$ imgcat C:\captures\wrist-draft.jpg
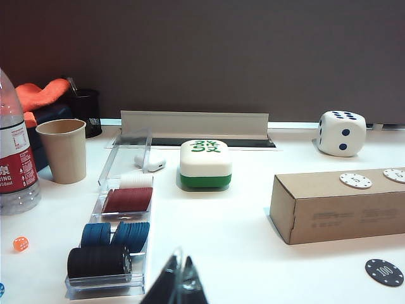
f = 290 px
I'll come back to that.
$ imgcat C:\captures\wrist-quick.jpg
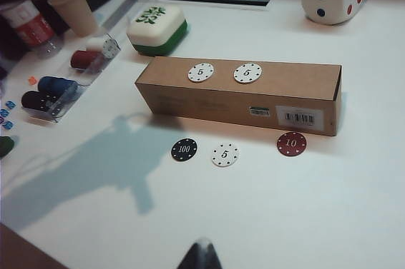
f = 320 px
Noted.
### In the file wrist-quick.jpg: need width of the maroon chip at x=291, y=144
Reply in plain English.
The real width of the maroon chip at x=291, y=144 is roughly 3.8 centimetres.

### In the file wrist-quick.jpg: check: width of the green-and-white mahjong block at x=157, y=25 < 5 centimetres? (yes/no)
no

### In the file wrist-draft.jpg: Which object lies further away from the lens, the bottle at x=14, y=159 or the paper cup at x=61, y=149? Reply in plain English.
Checking the bottle at x=14, y=159 against the paper cup at x=61, y=149, the farther from the camera turns out to be the paper cup.

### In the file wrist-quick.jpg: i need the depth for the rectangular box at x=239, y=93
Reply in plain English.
From the lens, the rectangular box at x=239, y=93 is about 42.4 centimetres away.

